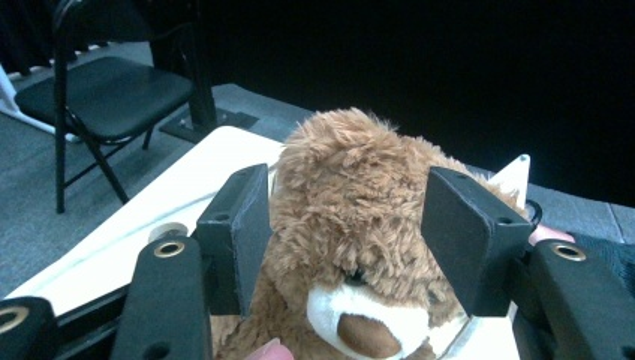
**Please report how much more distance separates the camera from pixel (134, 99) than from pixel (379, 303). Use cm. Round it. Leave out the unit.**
78

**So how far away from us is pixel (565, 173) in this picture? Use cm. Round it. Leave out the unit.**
121

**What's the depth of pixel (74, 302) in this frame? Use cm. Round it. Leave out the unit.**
34

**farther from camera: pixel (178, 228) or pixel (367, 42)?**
pixel (367, 42)

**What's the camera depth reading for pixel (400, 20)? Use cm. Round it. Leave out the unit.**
112

